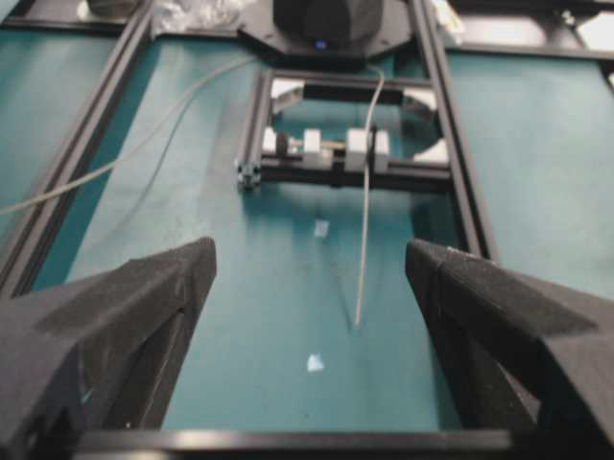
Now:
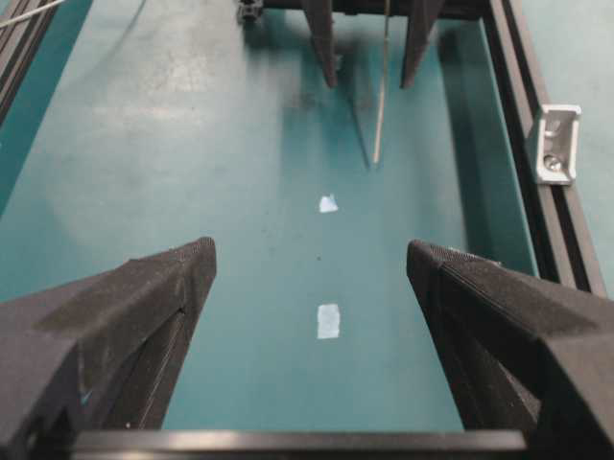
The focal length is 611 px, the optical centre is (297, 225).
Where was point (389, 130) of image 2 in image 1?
[368, 295]
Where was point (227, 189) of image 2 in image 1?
[226, 348]
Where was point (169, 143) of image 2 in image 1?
hidden
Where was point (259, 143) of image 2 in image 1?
[255, 305]
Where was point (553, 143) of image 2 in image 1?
hidden
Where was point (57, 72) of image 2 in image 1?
[79, 235]
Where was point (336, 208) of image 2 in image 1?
[321, 368]
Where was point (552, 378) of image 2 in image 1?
on the gripper
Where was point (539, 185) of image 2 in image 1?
hidden
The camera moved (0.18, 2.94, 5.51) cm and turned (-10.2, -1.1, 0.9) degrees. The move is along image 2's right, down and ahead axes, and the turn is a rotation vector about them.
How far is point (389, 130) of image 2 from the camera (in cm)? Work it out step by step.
Same point in image 1: (368, 295)
Lens distortion: small
Corrected for the turn = (368, 295) rotated by (10.2, 1.1, -0.9) degrees = (380, 185)
Parallax in y = 185 − 130 = 55 px
Pixels from centre = 185 − 225 = -40 px
Depth = (focal length × move down − pixels from centre × move ahead) ÷ parallax = (611 × 2.94 − (-40) × 5.51) ÷ 55 = (1796.34 − (-220.4)) ÷ 55 = 2016.74 ÷ 55 = 36.7 cm
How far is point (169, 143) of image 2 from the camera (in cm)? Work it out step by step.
Same point in image 1: hidden, so can't triangulate
Estimated depth ≈ 36.0 cm
